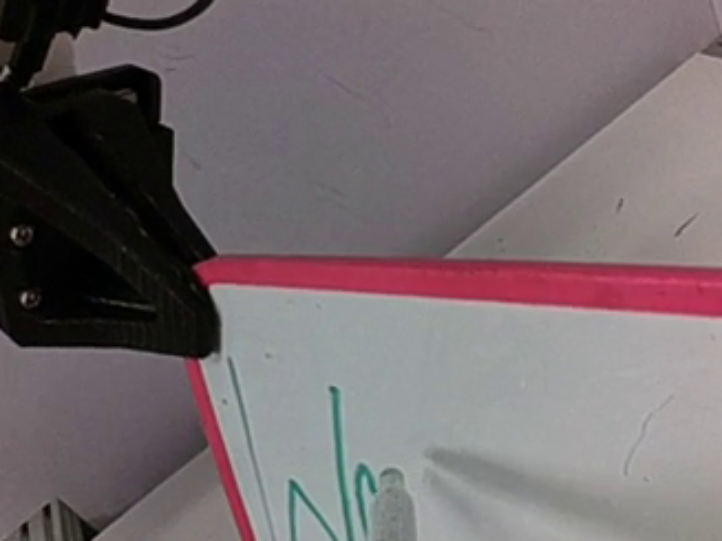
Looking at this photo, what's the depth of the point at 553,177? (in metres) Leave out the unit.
0.616
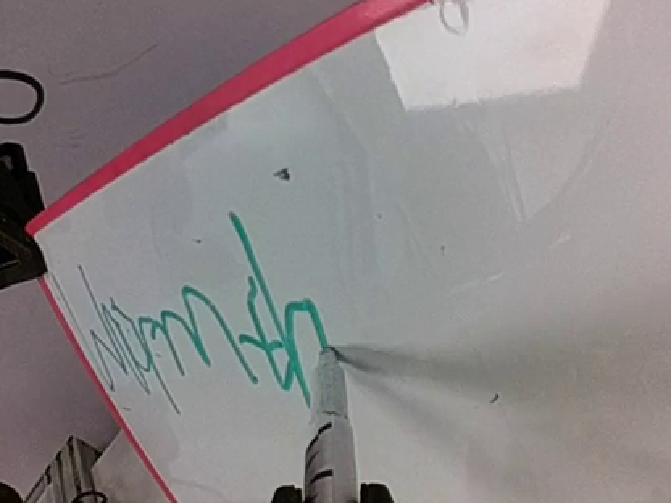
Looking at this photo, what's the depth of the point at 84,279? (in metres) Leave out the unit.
0.216
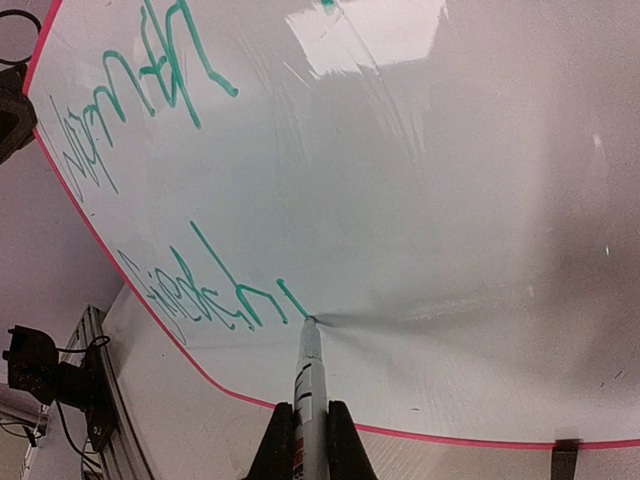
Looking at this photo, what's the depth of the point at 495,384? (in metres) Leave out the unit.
0.114
